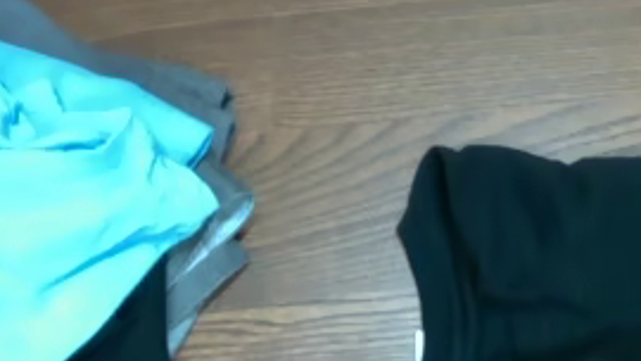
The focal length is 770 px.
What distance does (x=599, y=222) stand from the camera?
0.493 metres

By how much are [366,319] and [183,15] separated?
0.259 m

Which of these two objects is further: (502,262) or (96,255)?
(502,262)

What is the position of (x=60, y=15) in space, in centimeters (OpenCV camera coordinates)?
(-18.1, -11.6, 60.2)

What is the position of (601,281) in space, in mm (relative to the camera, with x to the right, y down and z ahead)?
(186, 66, 485)

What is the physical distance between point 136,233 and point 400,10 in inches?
10.60

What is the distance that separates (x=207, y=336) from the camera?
1.694 feet

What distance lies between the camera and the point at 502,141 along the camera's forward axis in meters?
0.539

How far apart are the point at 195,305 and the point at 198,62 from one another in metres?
0.182

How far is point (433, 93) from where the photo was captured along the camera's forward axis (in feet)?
1.823

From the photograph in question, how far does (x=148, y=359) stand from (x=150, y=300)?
0.033 m

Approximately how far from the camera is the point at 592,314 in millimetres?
481

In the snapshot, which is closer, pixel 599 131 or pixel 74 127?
pixel 74 127

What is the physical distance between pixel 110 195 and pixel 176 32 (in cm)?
21.2

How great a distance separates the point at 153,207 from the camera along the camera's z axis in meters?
0.420

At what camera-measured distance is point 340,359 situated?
502 mm

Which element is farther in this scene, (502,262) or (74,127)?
(502,262)

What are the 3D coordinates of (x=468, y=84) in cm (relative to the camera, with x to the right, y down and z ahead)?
(10.8, -6.9, 55.6)

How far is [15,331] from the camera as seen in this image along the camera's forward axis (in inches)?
15.89

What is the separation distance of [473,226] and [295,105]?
154 millimetres

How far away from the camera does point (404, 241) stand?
52.2cm
